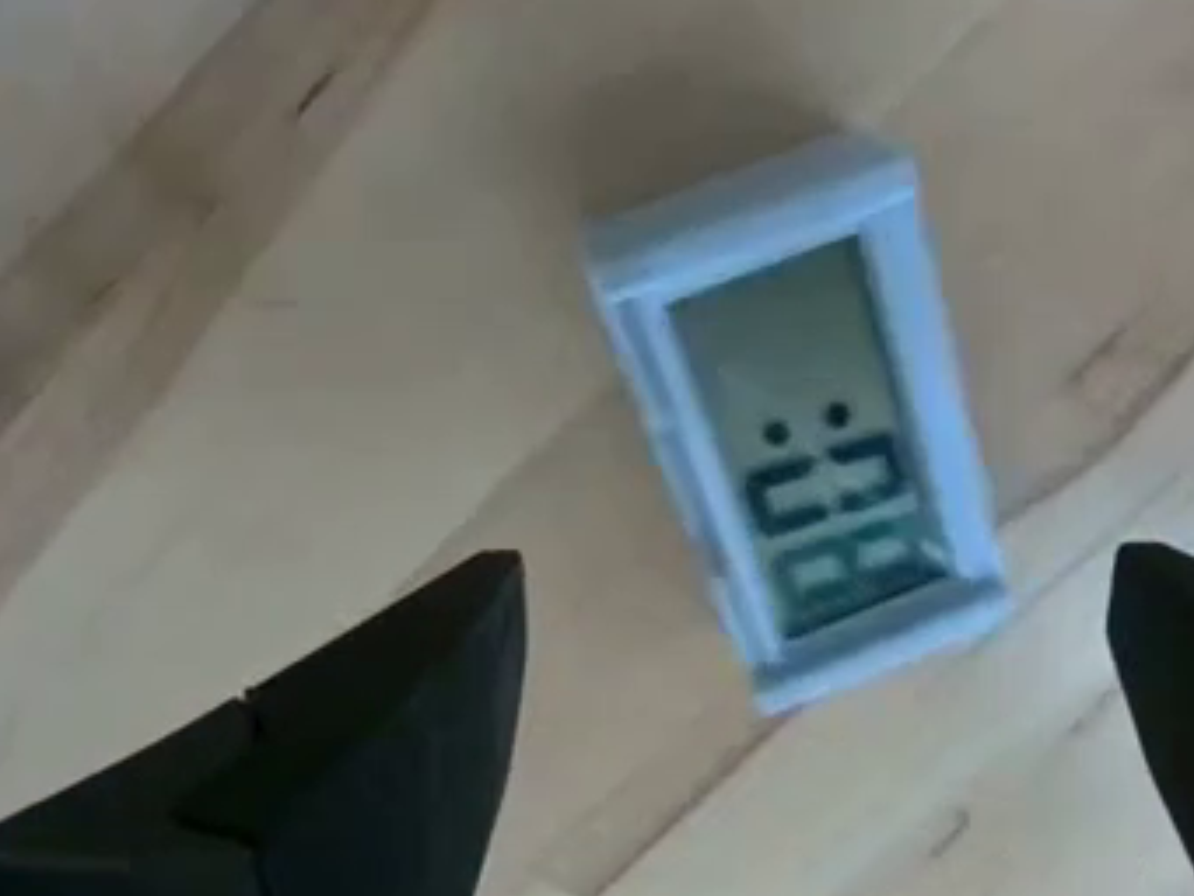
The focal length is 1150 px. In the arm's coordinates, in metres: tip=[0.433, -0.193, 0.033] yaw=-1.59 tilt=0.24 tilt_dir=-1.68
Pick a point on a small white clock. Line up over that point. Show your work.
Small white clock: pixel (800, 425)
Where the gripper would land: (780, 501)
Offset right in the picture ~ 0.002 m
Offset up in the picture ~ 0.009 m
Picture right, in the arm's axes = (cos(yaw), sin(yaw)) = (cos(-1.59), sin(-1.59)) = (-0.019, -1.000)
Picture up, in the arm's axes = (-sin(yaw), cos(yaw)) = (1.000, -0.019)
Move = offset right * picture right + offset up * picture up = 0.002 * (-0.019, -1.000) + 0.009 * (1.000, -0.019) = (0.009, -0.002) m
Goal = tip + move = (0.433, -0.193) + (0.009, -0.002) = (0.442, -0.195) m
Length of the move = sqrt(0.009**2 + (-0.002)**2) = 0.009 m
Already lined up (within 0.02 m)? 0.009 < 0.02, so yes
